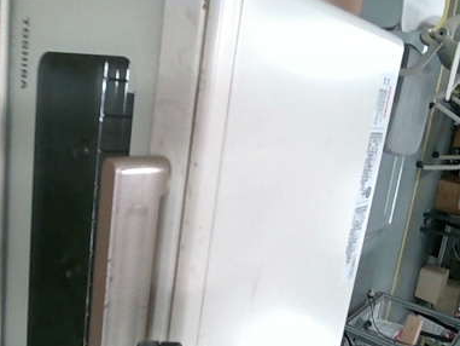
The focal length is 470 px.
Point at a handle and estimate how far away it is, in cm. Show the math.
Pixel: (134, 182)
Opposite edges: (92, 270), (151, 277)
Apparent size = sqrt((151 - 92)^2 + (277 - 270)^2) = 59 px
Real size ≈ 2.6 cm
Depth = focal length * real size / apparent size = 470 * 2.6 / 59 = 20.7 cm
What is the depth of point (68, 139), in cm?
25.8
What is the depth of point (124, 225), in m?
0.191
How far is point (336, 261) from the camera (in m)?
0.318
